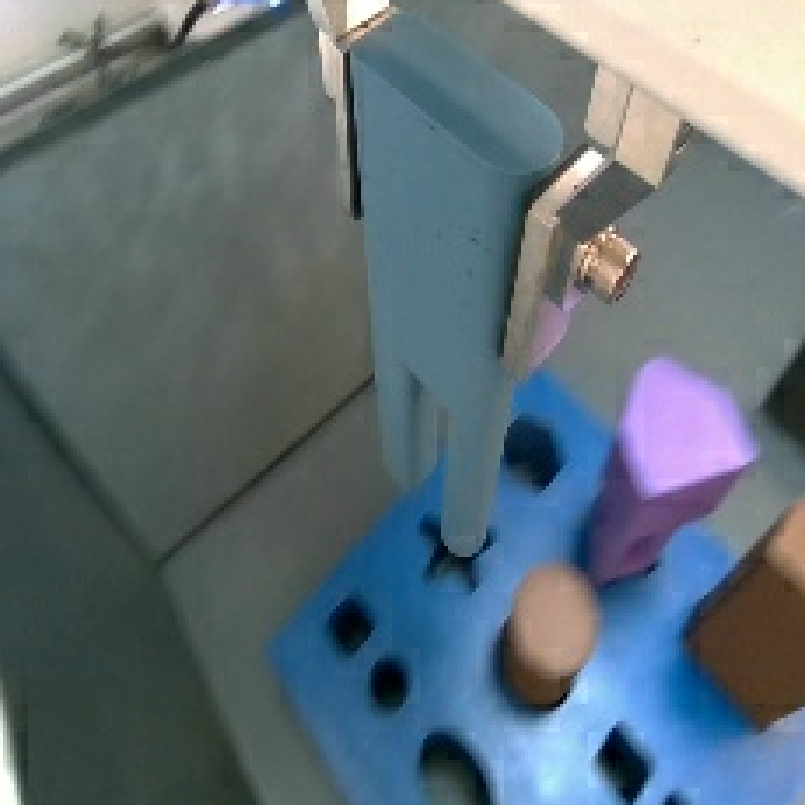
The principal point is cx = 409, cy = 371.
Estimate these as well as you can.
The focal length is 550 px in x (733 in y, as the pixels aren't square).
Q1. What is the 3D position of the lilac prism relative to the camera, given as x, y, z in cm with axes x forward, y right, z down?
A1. (24.3, 12.3, 2.4)

